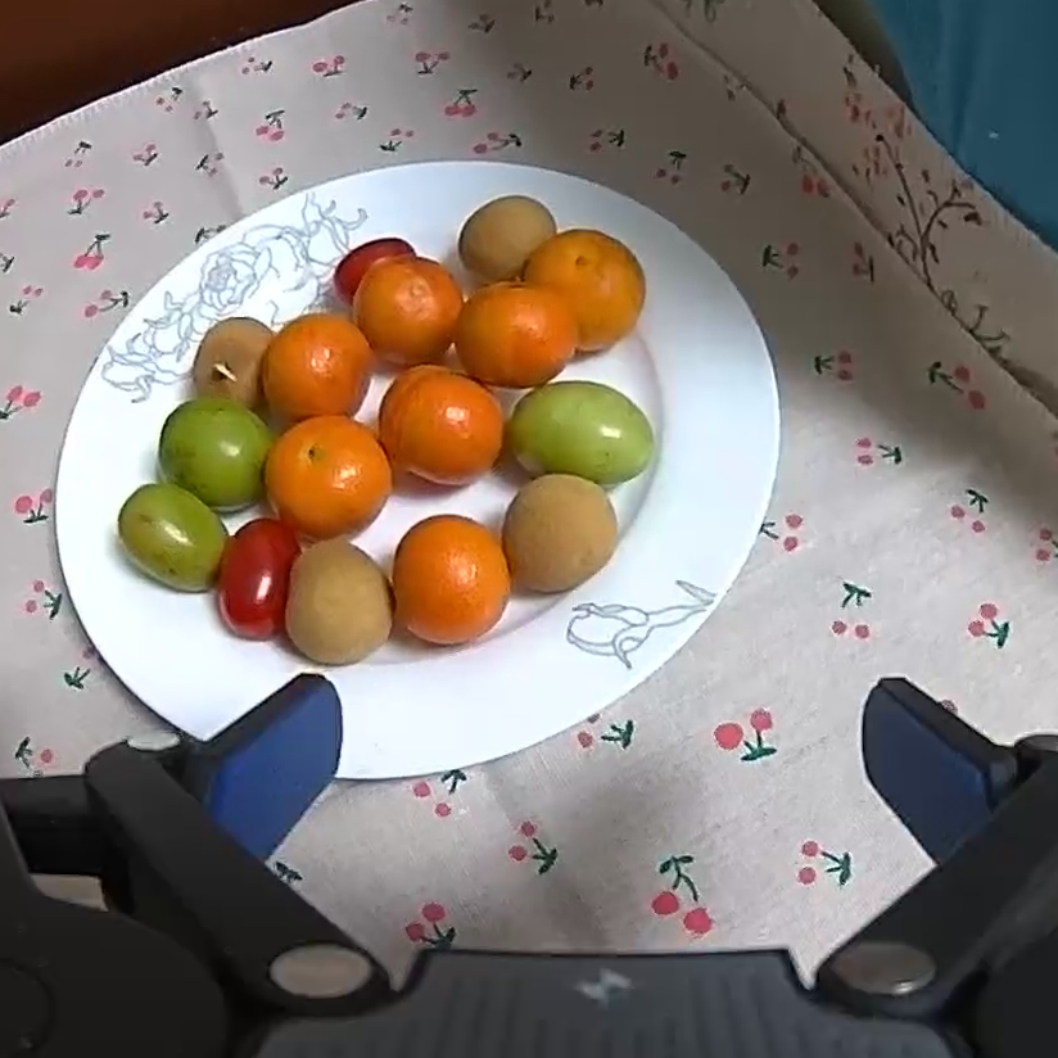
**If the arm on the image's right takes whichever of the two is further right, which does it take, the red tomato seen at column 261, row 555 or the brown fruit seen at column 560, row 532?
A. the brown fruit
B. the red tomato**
A

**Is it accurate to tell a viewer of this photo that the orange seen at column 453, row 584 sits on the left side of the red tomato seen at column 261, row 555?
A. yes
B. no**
B

